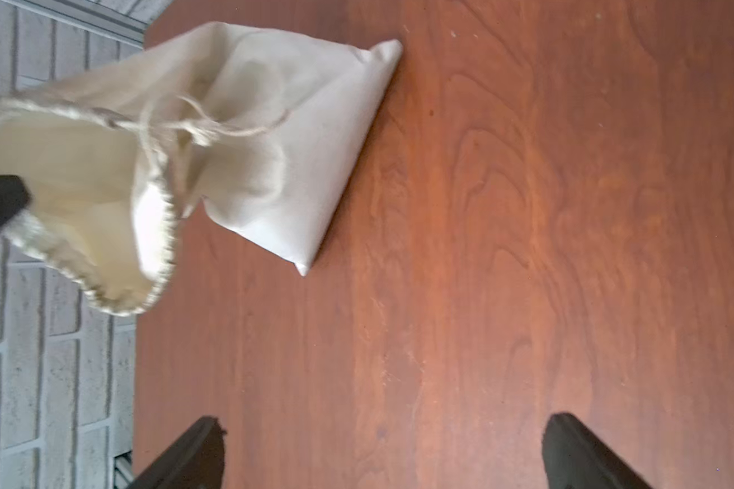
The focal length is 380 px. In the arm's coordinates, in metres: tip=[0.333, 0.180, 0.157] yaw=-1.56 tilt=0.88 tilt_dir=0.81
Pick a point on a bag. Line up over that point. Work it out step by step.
Bag: at (273, 93)
Spot straight below the gripper: (565, 348)
Offset right in the image: about -0.167 m
Offset up in the image: about 0.155 m
Image right, in the arm's axes = (cos(yaw), sin(yaw)) = (cos(-1.56), sin(-1.56)) = (0.011, -1.000)
Image up, in the arm's axes = (-sin(yaw), cos(yaw)) = (1.000, 0.011)
Move = offset right * image right + offset up * image up = -0.167 * (0.011, -1.000) + 0.155 * (1.000, 0.011) = (0.153, 0.169) m
Target = tip + move = (0.333, 0.180) + (0.153, 0.169) = (0.486, 0.349) m
Distance to move = sqrt(0.153^2 + 0.169^2) = 0.228 m
Lined up before moving (within 0.02 m)? 0.228 >= 0.02, so no
